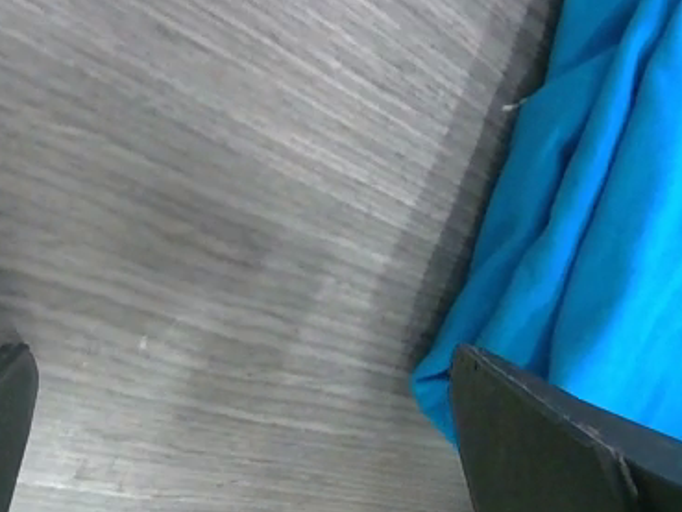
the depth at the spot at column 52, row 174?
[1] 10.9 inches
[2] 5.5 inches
[2]
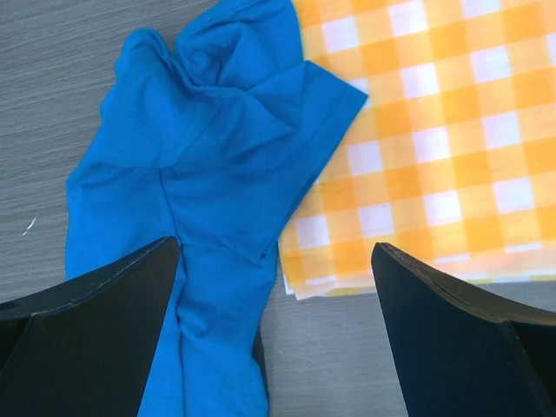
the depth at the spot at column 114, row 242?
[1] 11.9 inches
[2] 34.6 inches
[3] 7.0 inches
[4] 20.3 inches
[1]
